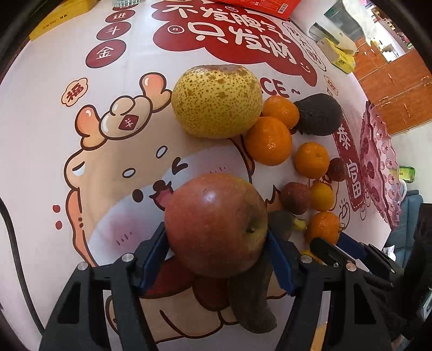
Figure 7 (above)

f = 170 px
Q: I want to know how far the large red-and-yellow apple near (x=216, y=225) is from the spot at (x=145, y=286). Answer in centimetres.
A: 4.5 cm or so.
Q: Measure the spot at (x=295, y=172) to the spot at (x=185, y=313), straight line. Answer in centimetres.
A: approx 18.3 cm
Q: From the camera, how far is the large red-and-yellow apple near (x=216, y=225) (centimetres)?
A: It's 7.6 cm away.
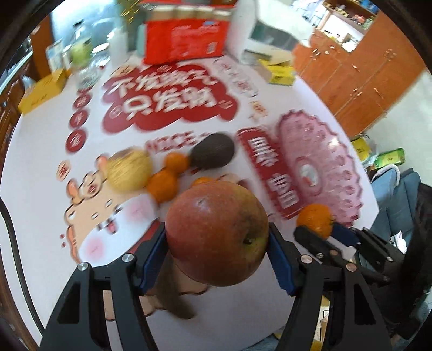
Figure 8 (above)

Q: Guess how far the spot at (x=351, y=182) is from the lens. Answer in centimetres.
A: Close to 31.0 cm.
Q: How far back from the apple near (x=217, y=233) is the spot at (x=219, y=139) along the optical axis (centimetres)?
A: I'd say 17.7 cm.
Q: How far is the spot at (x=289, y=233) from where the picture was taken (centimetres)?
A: The spot at (x=289, y=233) sits about 27.5 cm away.
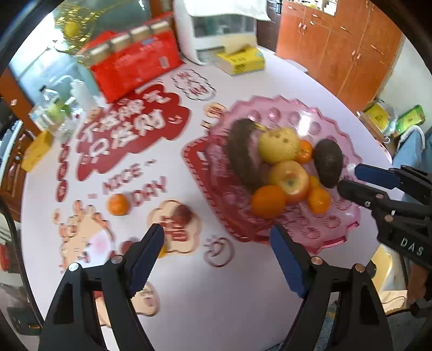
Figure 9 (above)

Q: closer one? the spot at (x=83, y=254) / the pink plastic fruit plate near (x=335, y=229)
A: The pink plastic fruit plate near (x=335, y=229) is nearer.
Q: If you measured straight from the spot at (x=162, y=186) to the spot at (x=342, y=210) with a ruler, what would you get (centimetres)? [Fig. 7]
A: The distance is about 24.9 cm.
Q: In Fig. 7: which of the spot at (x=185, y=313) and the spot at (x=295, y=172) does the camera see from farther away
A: That would be the spot at (x=295, y=172).
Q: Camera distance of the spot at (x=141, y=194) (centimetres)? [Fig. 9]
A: 27.5 cm, roughly.
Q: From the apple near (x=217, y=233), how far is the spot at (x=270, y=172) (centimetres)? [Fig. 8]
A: roughly 26.3 cm
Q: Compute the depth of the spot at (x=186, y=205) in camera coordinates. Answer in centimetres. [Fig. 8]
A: 8.6 cm from the camera.
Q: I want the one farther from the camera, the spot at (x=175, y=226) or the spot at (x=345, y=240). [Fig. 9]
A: The spot at (x=175, y=226), by depth.
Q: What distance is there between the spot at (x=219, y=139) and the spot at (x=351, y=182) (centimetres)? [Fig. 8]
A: 34.3 cm or so.
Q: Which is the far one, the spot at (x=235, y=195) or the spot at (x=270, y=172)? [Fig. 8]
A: The spot at (x=270, y=172) sits farther back.
